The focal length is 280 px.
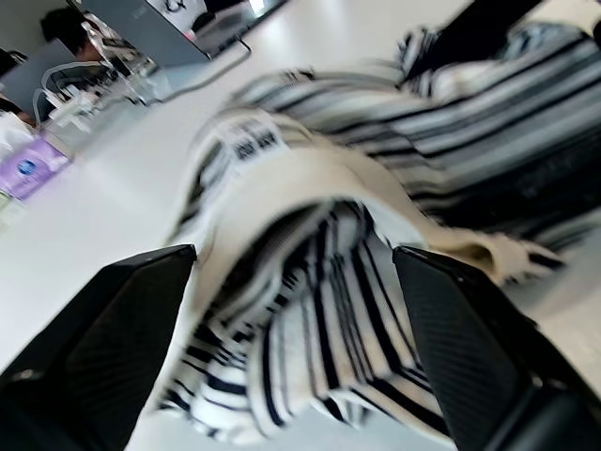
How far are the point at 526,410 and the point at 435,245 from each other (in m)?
0.055

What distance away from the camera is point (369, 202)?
9.5 cm

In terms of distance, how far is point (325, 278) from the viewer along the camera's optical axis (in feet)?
0.428

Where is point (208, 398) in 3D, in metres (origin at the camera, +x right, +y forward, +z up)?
(-0.041, 0.123, -0.068)

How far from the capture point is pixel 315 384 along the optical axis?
0.370 ft

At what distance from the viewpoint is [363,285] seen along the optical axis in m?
0.124

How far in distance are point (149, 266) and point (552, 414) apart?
0.279ft

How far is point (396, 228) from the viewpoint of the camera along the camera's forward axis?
9.7 centimetres

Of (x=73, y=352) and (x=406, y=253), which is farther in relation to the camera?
(x=406, y=253)

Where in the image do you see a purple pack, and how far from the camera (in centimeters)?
(32, 161), 53.2 centimeters

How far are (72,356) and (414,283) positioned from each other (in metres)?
0.081

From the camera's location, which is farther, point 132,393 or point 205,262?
point 205,262

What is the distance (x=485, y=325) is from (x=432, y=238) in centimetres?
4.3

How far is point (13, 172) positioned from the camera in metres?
0.520

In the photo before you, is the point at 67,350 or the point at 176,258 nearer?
the point at 67,350

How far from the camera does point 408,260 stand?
8.6 cm

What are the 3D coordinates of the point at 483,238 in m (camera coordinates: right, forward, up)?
(0.061, 0.096, 0.001)

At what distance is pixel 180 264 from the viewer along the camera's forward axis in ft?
0.291
